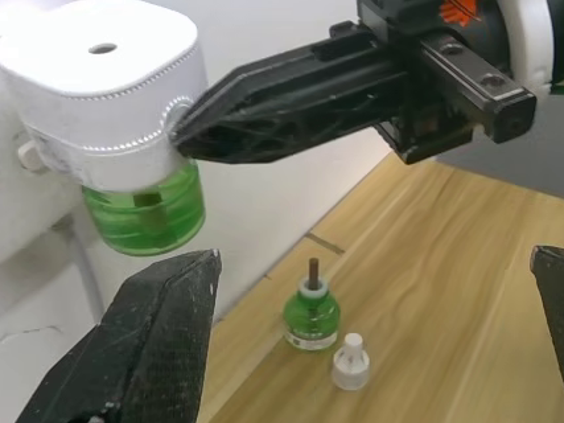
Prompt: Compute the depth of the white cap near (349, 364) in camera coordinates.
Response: 36.5 centimetres

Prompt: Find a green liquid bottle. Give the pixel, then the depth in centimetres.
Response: (143, 202), 18.3 centimetres

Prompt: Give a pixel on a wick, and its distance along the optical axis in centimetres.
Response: (315, 270), 37.6 centimetres

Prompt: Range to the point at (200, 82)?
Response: 16.9 centimetres

